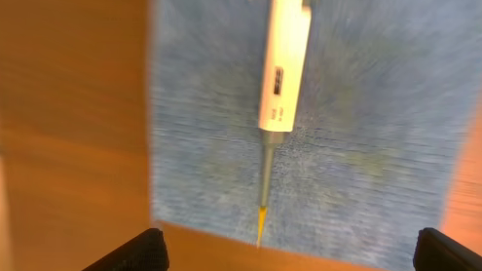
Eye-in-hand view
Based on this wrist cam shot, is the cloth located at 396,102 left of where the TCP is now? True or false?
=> False.
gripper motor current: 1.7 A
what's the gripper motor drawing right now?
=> The gripper motor is drawing 1.7 A.
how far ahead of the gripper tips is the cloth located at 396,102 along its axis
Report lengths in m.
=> 0.193 m.
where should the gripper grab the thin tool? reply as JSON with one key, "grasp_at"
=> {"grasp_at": "the thicker handle, not the narrow tip"}
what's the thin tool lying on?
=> a grey-blue square cloth or mat
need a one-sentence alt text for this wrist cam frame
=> A blurry view of a slim orange-handled tool with a thin pointed end, lying on a grey-blue square over a brown surface, with dark gripper fingers at the bottom edge.
